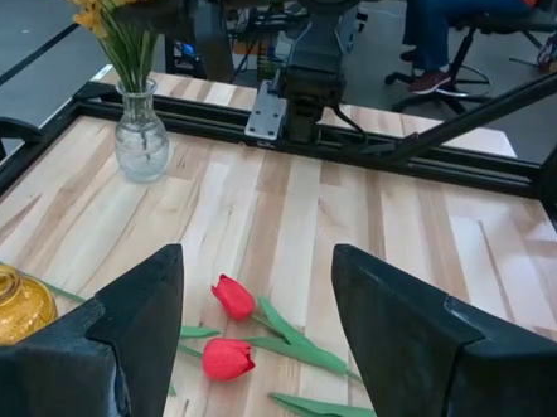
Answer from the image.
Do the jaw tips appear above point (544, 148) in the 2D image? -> no
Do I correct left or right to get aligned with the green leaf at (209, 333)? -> left
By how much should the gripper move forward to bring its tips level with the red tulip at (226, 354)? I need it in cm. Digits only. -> 18.9
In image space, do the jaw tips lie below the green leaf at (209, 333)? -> no
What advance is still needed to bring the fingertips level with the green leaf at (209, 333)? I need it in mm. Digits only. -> 230
